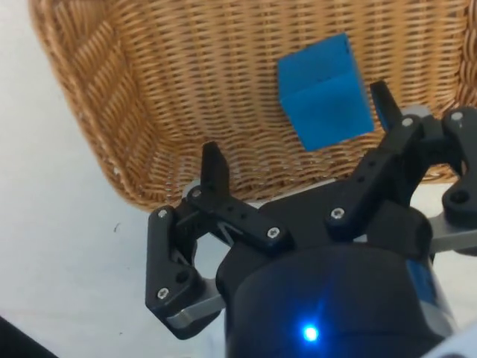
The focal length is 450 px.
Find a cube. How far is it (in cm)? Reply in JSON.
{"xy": [324, 92], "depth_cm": 28.8}
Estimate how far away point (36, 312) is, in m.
0.581
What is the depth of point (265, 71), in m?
0.335
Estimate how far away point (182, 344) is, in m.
0.630
